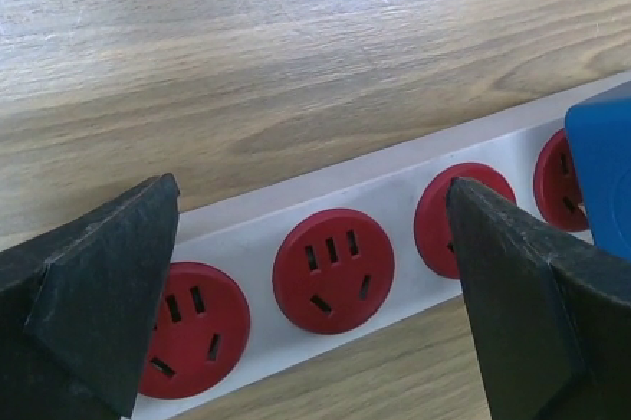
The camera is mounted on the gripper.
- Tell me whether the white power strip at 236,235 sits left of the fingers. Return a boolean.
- true
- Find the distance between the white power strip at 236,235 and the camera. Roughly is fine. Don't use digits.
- one hundred fifty-one millimetres
